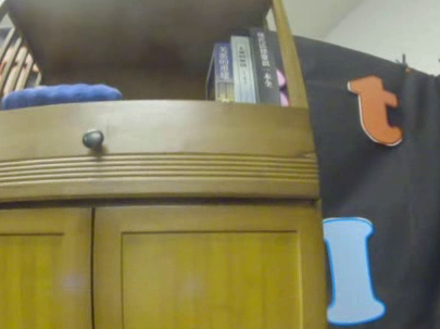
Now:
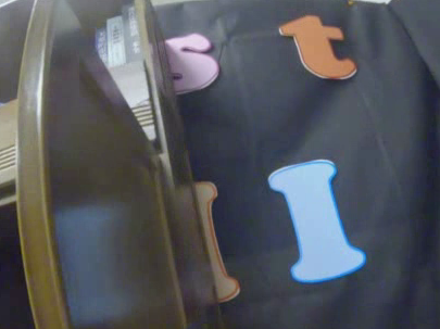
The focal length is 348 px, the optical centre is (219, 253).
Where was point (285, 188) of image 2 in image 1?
[328, 238]
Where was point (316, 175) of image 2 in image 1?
[356, 231]
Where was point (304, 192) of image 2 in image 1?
[344, 245]
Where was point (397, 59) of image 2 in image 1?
[434, 134]
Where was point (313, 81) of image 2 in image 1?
[366, 143]
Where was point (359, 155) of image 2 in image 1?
[392, 220]
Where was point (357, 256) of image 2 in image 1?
[379, 308]
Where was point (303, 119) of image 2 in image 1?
[352, 177]
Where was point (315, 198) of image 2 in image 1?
[352, 252]
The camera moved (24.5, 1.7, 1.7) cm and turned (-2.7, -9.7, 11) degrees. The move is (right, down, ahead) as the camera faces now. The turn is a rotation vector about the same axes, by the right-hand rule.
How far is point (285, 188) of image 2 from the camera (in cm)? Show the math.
In image 1: (328, 238)
Lens distortion: too large to triangulate
Depth ~ 76.3 cm
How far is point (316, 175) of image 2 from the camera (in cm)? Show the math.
In image 1: (356, 231)
Lens distortion: too large to triangulate
Depth ~ 76.1 cm
